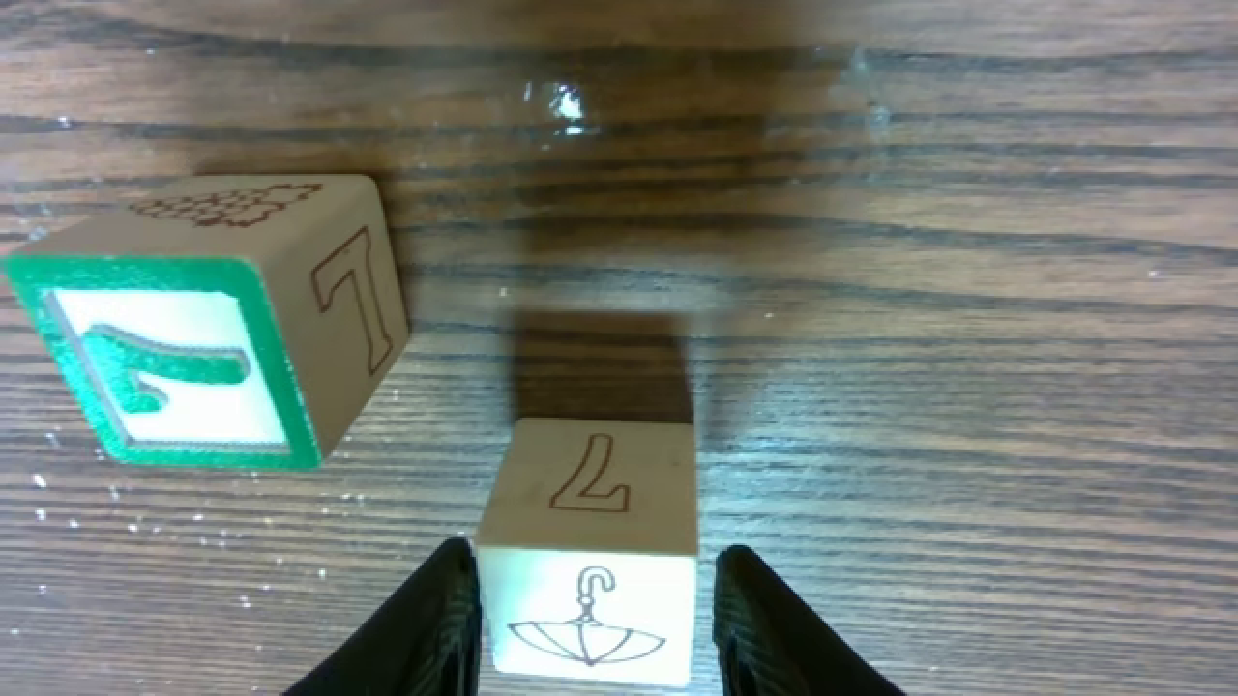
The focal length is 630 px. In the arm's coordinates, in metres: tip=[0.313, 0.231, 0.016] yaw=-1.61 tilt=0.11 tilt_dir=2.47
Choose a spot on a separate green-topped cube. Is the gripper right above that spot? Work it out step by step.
Separate green-topped cube: pixel (213, 300)
Spot straight below the gripper: (612, 575)
Offset right in the image ≈ -0.042 m
Offset up in the image ≈ 0.048 m
Image right, in the arm's axes = (cos(yaw), sin(yaw)) = (cos(-1.61), sin(-1.61)) = (-0.039, -0.999)
Image up, in the arm's axes = (-sin(yaw), cos(yaw)) = (0.999, -0.039)
Move = offset right × image right + offset up × image up = -0.042 × (-0.039, -0.999) + 0.048 × (0.999, -0.039) = (0.050, 0.040) m
Goal = tip + move = (0.313, 0.231) + (0.050, 0.040) = (0.363, 0.271) m
Distance to move = √(0.050² + 0.040²) = 0.064 m
Lined up (within 0.02 m)? 0.064 ≥ 0.02, so no
